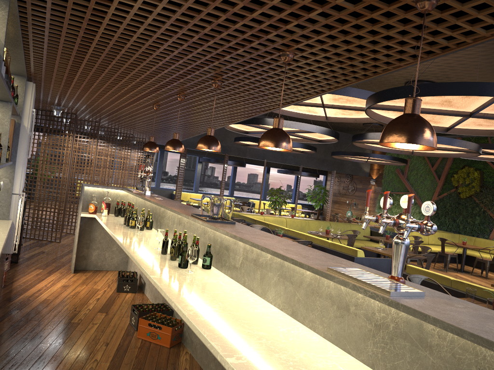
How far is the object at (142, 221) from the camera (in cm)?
571.8
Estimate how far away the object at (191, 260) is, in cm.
368.5
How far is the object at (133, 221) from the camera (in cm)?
581.5
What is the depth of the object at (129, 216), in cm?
593.8
